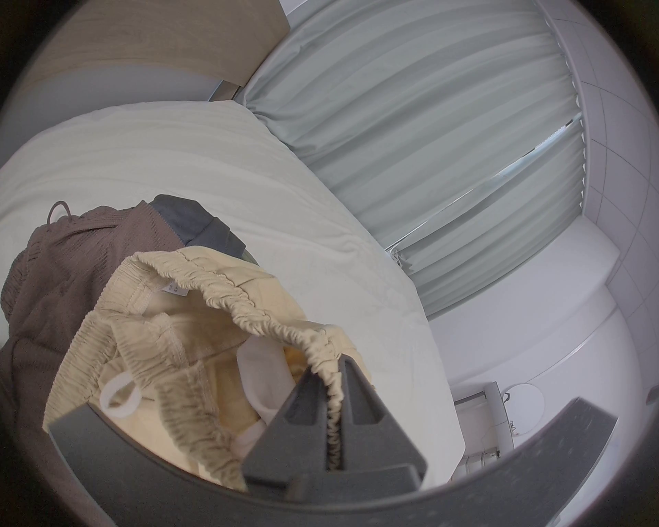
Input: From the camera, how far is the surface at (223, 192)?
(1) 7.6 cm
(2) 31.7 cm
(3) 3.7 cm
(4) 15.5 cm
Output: 2
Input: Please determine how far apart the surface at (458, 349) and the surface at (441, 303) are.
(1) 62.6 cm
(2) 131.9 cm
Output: 1
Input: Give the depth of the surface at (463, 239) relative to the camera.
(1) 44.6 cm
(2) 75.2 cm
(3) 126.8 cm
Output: 3
